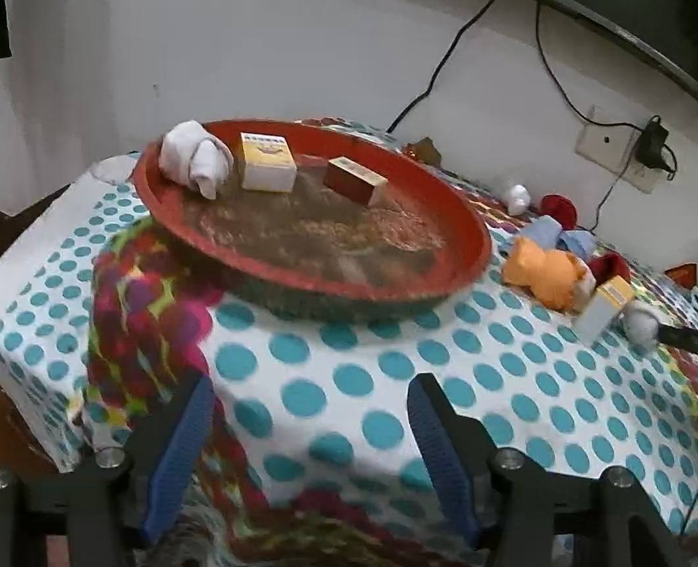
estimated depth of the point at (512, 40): 49.4 cm
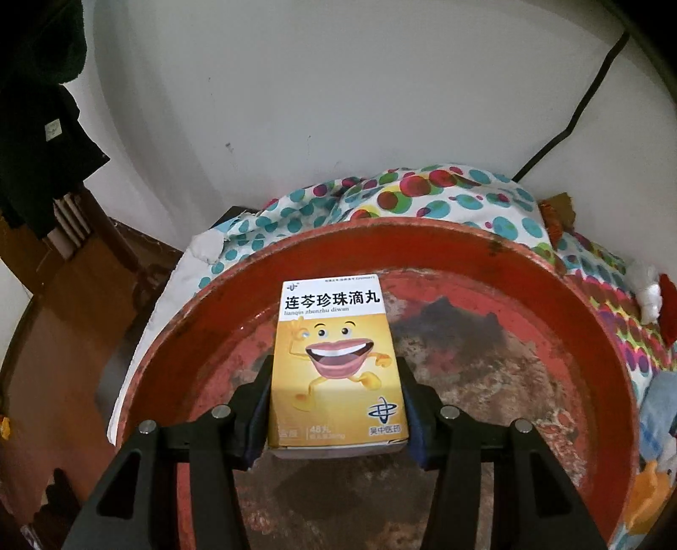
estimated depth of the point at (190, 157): 46.5 cm
